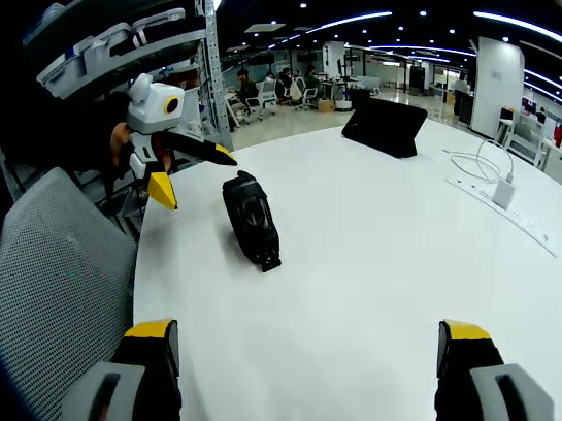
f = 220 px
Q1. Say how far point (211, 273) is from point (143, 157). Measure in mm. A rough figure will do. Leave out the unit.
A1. 164

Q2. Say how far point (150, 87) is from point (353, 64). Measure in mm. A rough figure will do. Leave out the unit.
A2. 6596

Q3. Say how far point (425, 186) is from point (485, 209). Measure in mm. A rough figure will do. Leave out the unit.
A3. 131

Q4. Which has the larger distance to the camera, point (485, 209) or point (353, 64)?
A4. point (353, 64)

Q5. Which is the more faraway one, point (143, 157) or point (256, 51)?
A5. point (256, 51)

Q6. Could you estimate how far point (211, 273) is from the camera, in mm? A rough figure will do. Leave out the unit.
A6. 250

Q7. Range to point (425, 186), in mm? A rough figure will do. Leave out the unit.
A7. 347

